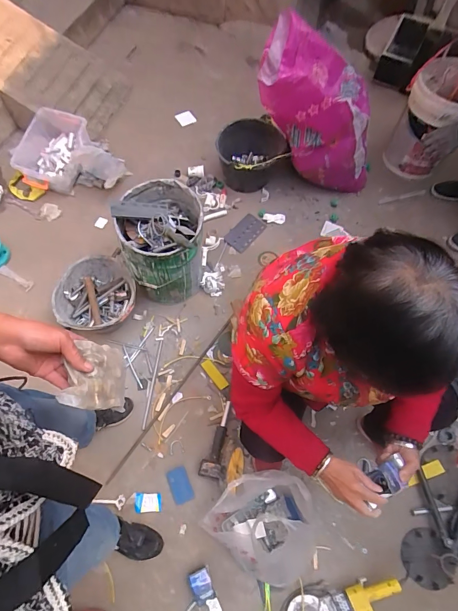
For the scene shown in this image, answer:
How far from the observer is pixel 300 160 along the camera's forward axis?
1.513m

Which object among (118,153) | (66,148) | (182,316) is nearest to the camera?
(182,316)

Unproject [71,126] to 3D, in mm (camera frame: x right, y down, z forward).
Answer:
(-774, -865, 1757)

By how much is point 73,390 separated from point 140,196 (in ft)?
3.083

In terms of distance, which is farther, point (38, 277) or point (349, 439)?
point (38, 277)

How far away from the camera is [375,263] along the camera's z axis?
0.479 meters

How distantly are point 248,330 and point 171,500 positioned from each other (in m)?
0.755

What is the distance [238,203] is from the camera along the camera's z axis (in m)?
1.659

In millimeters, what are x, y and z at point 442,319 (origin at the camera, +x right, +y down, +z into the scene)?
(244, 18, 425)

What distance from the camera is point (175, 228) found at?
3.837 feet

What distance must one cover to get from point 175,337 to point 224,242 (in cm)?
47.8

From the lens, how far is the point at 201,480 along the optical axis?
1.106 meters

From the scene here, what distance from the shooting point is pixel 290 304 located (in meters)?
0.610

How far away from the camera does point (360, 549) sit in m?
1.089

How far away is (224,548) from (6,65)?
249.5 cm

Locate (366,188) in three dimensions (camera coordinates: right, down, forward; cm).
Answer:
(63.2, -53.4, 174.2)

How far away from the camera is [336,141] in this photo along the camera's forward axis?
4.606 ft

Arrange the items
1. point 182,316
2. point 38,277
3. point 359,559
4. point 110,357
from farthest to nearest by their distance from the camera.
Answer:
point 38,277
point 182,316
point 359,559
point 110,357

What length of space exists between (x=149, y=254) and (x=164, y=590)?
1.012 m

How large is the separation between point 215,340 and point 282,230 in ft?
1.974

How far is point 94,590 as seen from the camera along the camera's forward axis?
944 millimetres

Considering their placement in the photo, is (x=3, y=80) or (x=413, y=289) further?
(x=3, y=80)

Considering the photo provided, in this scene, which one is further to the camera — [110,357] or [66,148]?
[66,148]
